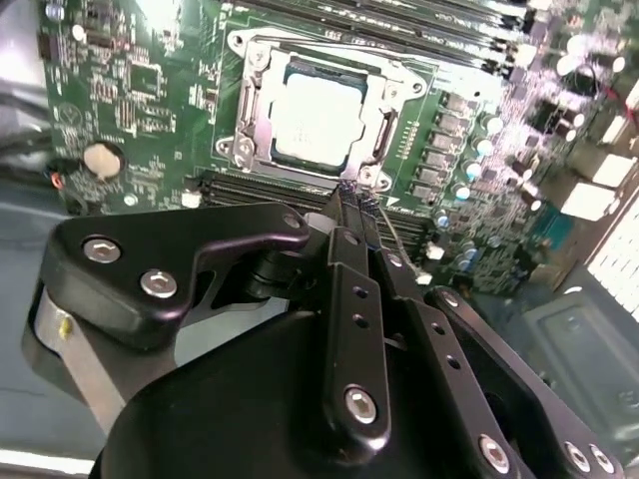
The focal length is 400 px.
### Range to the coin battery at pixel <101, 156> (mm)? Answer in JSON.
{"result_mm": 221}

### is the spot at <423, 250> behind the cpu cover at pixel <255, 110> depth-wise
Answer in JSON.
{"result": true}

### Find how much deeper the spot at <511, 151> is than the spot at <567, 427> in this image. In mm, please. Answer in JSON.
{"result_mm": 140}

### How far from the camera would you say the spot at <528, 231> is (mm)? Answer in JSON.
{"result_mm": 249}

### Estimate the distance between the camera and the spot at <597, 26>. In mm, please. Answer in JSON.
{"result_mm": 190}

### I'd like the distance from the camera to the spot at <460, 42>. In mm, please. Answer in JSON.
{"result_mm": 192}

